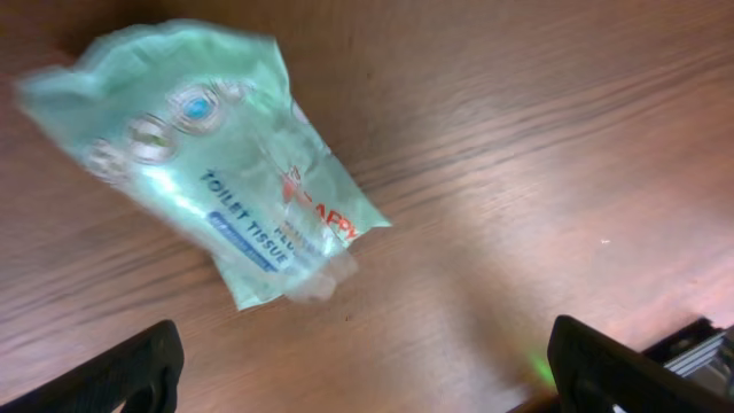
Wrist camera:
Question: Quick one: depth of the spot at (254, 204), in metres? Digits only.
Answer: 0.13

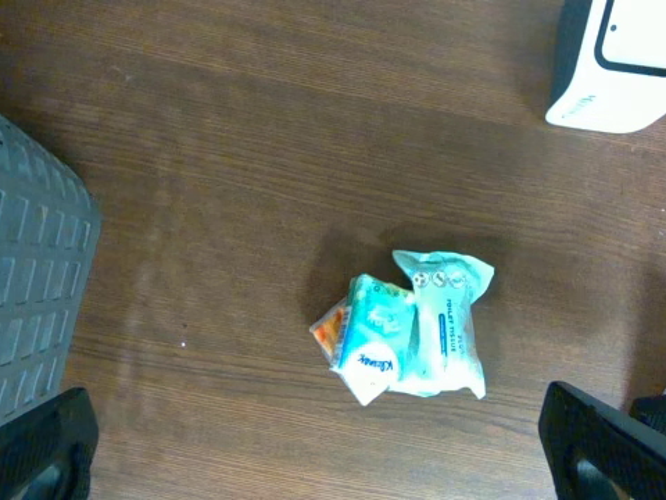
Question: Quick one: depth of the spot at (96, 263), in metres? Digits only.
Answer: 0.38

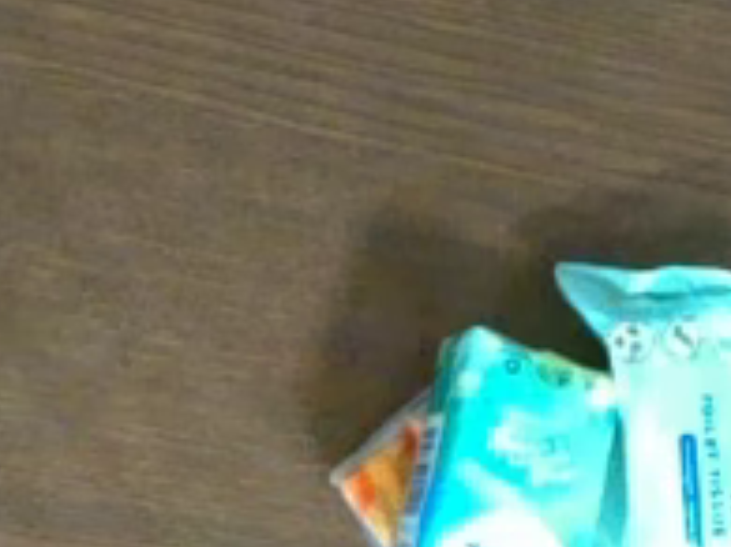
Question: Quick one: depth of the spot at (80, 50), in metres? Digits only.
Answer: 0.40

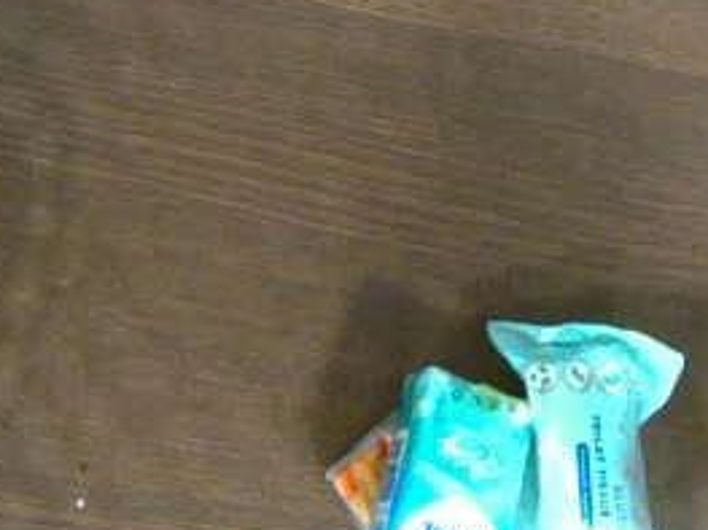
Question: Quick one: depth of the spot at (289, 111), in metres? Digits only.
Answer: 0.41

